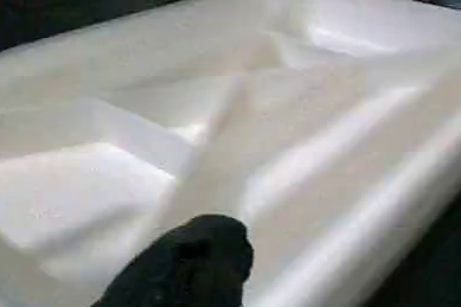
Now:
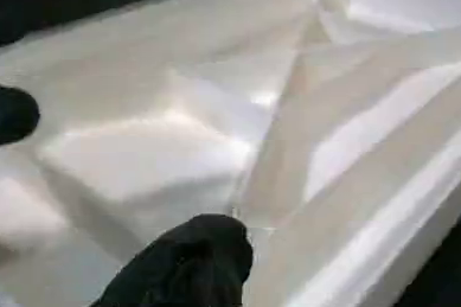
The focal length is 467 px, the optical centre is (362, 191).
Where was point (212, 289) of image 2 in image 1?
on the gripper
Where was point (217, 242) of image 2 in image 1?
on the gripper
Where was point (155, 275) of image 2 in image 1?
on the gripper
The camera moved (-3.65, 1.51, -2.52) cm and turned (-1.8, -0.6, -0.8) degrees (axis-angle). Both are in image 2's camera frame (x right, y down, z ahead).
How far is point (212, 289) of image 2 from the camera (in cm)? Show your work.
In image 1: it moves with the camera, so can't triangulate
Estimated depth ~ 8.1 cm
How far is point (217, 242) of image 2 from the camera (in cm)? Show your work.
In image 1: it moves with the camera, so can't triangulate
Estimated depth ~ 8.6 cm
